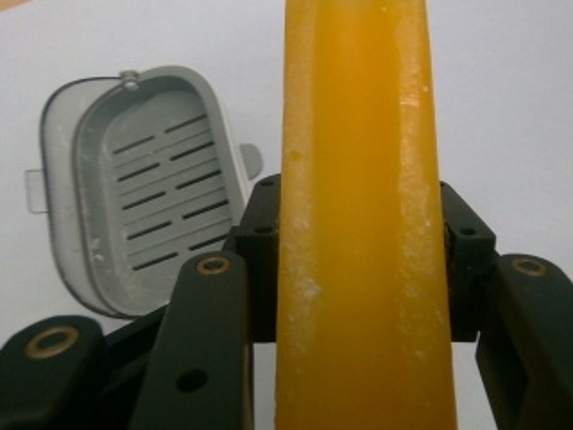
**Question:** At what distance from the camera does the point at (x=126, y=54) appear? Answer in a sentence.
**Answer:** The point at (x=126, y=54) appears at a camera distance of 10 inches.

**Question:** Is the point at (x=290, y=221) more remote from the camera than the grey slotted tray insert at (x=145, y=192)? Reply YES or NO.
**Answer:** NO

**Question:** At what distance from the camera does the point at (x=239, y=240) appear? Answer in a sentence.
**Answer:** The point at (x=239, y=240) lies at roughly 3 inches from the camera.

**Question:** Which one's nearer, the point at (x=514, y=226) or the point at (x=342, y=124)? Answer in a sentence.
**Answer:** From the camera's viewpoint, the closer of the point at (x=514, y=226) and the point at (x=342, y=124) is the point at (x=342, y=124).

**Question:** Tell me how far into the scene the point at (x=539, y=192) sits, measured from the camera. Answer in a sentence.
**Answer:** The image puts the point at (x=539, y=192) at a depth of 9 inches.

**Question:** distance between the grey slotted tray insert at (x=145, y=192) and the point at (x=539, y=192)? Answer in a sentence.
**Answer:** The distance from the grey slotted tray insert at (x=145, y=192) to the point at (x=539, y=192) is 9 inches.

